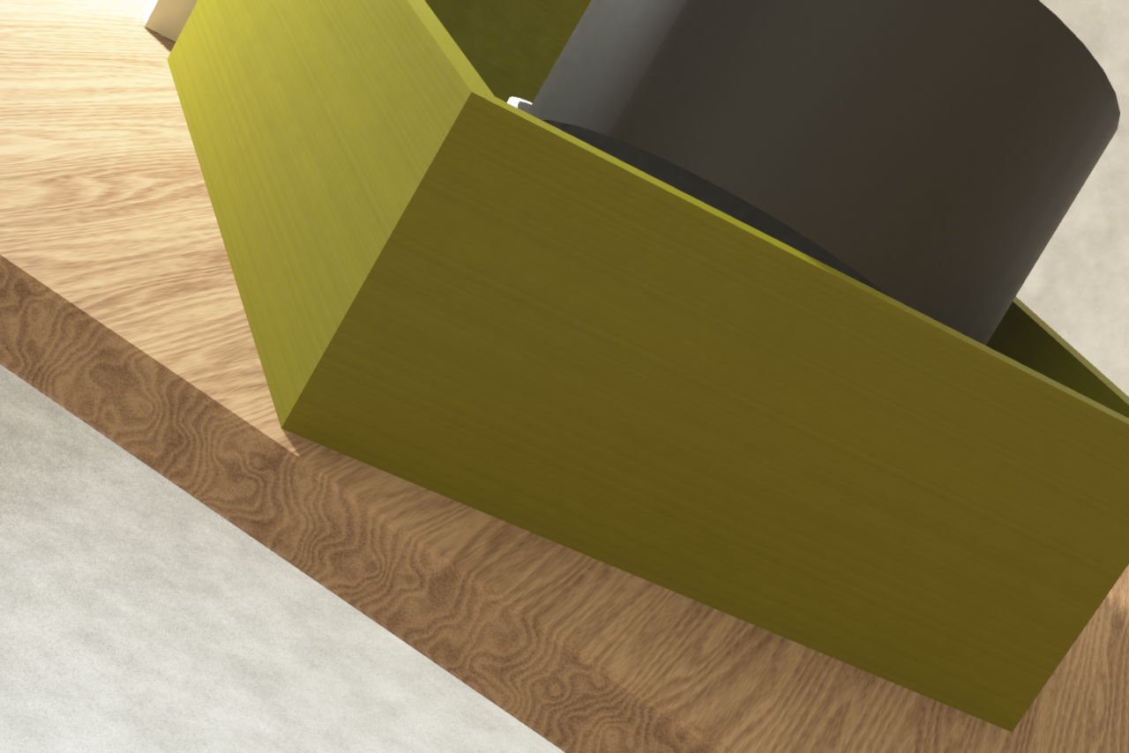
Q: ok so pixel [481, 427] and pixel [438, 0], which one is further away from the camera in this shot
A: pixel [438, 0]
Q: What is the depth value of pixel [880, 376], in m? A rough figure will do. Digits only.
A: 0.73
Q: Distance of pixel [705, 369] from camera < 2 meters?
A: Yep
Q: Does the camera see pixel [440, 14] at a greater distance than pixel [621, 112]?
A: Yep
